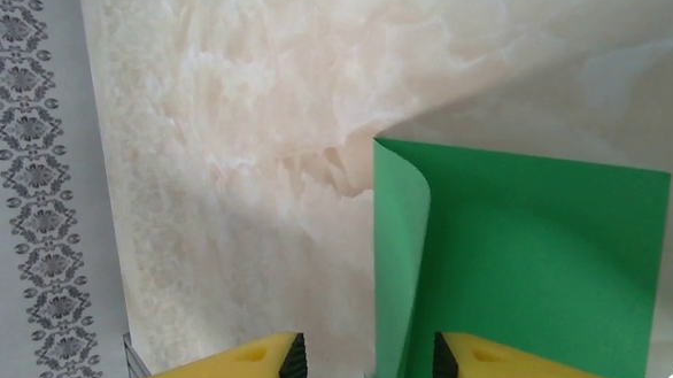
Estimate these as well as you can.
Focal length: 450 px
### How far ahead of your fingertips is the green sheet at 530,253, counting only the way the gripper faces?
3.3 centimeters from the fingertips.

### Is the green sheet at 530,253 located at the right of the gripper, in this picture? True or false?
true

